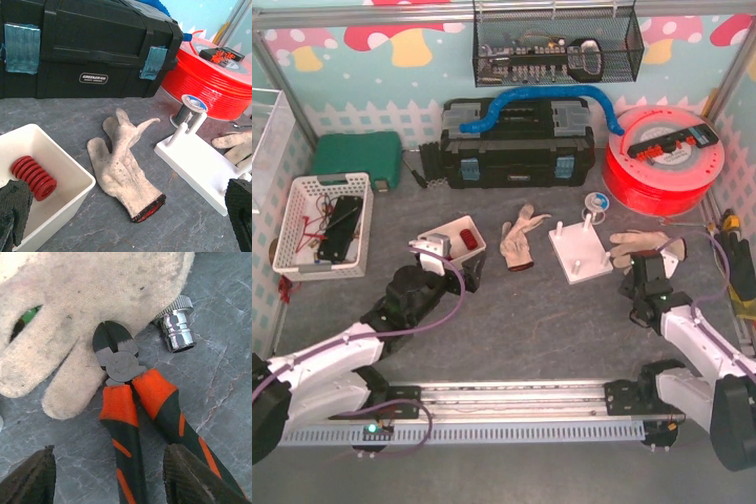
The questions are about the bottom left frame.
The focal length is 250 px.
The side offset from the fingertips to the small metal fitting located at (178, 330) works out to 4 cm to the right.
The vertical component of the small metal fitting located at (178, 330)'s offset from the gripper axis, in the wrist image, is 3 cm up.
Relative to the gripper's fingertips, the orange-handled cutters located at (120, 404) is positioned 1 cm to the right, 0 cm up and 4 cm forward.
